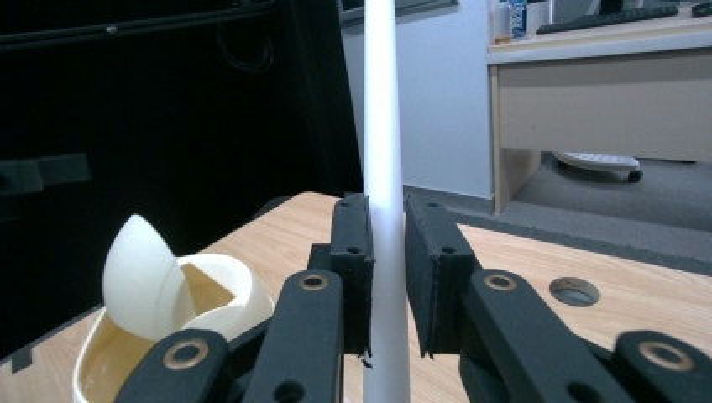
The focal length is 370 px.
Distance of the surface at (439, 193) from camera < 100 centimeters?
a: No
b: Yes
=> a
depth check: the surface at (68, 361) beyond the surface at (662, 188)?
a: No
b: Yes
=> a
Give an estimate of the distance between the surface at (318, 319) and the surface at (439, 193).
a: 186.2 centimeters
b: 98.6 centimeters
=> a
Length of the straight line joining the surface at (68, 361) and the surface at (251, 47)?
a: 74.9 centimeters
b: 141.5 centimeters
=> b
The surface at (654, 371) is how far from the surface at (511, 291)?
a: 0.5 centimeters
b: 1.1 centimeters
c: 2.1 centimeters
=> c
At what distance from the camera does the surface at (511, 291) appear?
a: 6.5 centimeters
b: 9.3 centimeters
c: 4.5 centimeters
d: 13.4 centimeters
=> a
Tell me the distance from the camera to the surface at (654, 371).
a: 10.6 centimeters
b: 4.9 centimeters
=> b
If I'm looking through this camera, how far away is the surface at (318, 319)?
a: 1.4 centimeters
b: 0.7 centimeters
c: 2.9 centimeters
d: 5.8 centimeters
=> d
